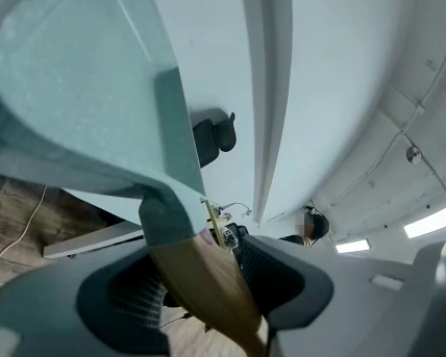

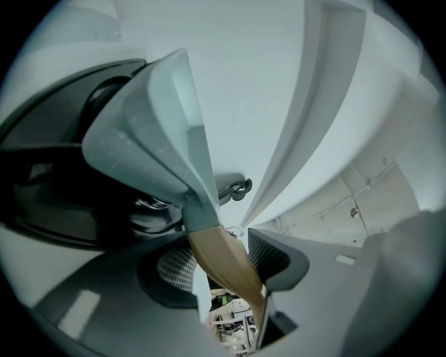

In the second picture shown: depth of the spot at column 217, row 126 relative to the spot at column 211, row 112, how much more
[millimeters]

58

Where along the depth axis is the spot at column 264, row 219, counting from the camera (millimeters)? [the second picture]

2933

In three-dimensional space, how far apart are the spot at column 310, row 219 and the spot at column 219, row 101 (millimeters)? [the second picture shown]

3272

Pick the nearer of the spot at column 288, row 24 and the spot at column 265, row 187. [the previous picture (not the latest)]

spot at column 288, row 24

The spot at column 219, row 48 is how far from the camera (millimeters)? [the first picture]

592

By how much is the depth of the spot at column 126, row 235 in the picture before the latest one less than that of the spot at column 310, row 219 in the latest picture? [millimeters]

1728

